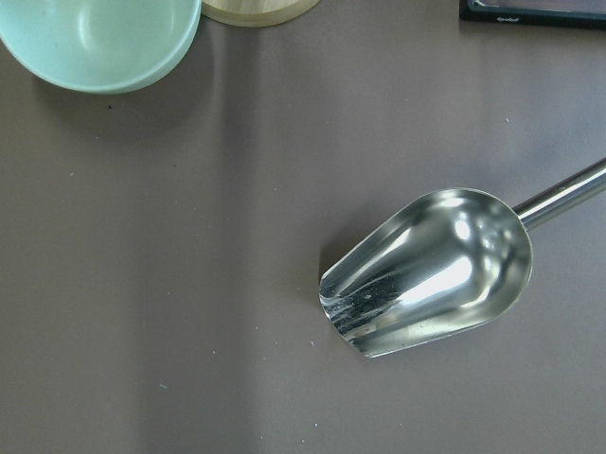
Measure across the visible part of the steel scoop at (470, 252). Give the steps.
Real span ≈ 9.4 cm
Edge pixels: (448, 189), (493, 318)
Span in the image = √((493 - 448)² + (318 - 189)²) = 137 px
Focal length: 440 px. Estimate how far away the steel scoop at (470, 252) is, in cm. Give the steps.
Depth = focal length · real span / span in the image = 440 · 9.4 / 137 = 30.2 cm
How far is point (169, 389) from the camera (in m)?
0.335
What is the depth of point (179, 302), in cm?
33.3
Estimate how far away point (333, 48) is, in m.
0.330
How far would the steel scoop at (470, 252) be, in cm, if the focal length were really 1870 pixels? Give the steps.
Depth = focal length · real span / span in the image = 1870 · 9.4 / 137 = 128.3 cm
